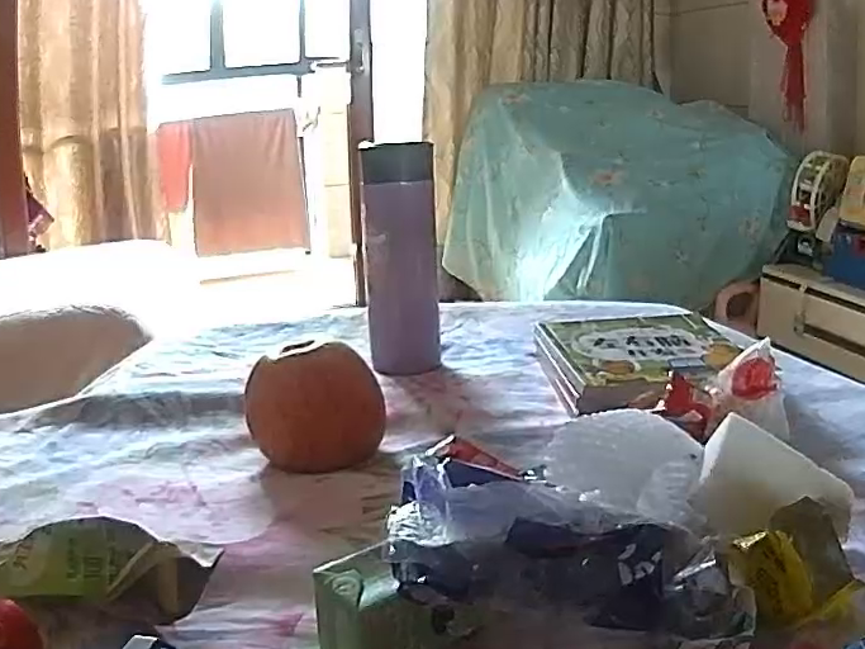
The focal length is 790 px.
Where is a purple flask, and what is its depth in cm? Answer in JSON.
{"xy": [399, 259], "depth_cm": 61.1}
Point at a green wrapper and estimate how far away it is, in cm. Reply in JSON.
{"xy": [89, 564], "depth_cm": 31.9}
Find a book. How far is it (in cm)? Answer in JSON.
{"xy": [633, 354], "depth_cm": 58.7}
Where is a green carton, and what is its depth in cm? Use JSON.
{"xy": [380, 628], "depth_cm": 28.6}
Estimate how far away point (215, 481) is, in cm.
45.2
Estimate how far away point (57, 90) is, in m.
2.864
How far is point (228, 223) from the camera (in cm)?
346.2
